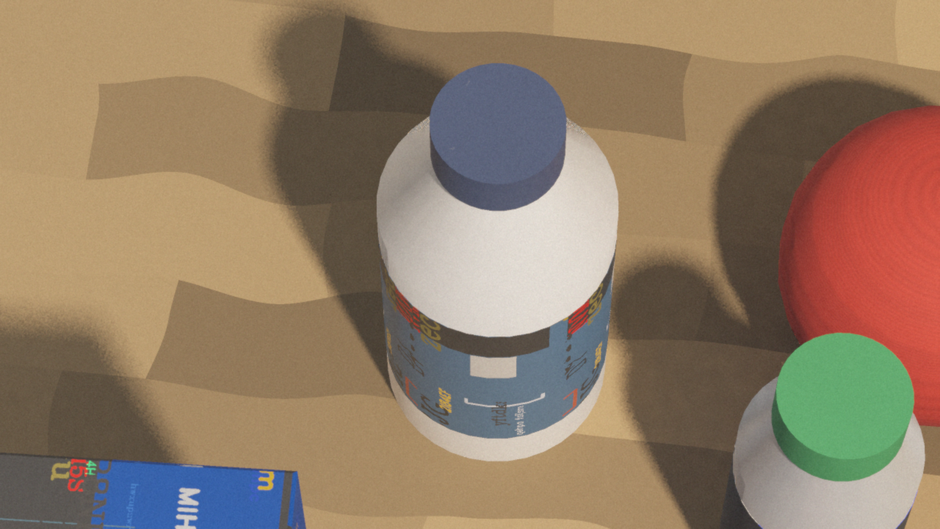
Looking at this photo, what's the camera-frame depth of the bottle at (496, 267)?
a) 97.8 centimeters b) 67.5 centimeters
b)
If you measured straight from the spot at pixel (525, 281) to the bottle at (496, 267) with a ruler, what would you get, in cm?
0.8 centimeters.
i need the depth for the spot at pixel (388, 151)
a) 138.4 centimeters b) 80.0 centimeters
b)
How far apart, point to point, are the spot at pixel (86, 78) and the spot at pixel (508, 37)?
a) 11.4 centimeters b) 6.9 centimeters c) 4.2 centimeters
a)
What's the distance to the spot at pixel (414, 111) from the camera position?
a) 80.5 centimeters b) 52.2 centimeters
a)
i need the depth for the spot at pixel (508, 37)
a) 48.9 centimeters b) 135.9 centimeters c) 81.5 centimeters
c)
